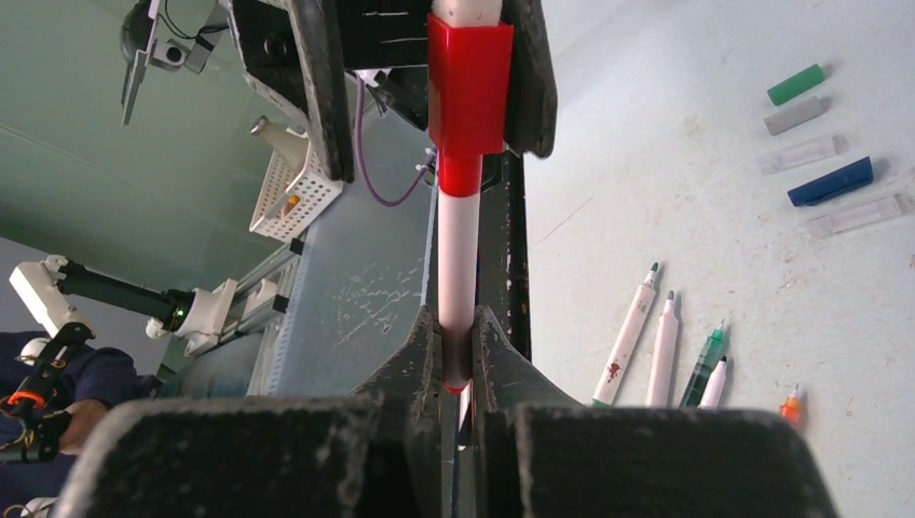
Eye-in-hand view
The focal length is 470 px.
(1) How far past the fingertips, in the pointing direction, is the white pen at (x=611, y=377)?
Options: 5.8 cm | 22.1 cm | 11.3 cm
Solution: 5.8 cm
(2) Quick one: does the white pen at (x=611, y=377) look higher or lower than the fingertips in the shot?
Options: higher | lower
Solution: lower
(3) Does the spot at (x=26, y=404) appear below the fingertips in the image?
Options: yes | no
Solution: yes
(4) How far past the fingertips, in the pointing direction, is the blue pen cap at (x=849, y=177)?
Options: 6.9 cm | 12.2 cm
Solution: 12.2 cm
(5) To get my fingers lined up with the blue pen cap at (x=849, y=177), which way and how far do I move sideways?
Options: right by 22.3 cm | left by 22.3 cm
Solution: right by 22.3 cm
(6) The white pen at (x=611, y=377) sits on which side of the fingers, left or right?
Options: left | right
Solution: right
